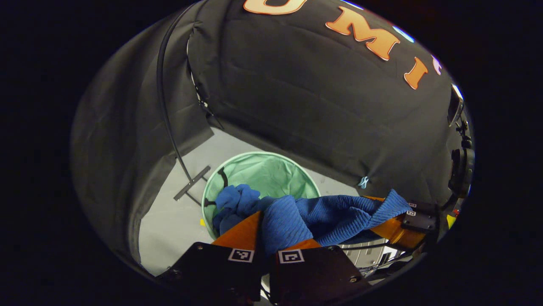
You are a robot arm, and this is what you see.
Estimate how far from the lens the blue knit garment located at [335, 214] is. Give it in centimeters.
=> The blue knit garment located at [335, 214] sits about 12.4 centimeters away.
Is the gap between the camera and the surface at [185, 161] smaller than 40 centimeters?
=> nope
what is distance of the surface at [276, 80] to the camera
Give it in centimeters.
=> Maybe 57.0 centimeters.
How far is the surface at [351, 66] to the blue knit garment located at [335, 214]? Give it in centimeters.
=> Around 66.6 centimeters.
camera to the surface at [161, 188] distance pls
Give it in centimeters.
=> 56.8 centimeters, roughly.
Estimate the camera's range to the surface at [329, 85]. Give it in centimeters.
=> The depth is 51.8 centimeters.
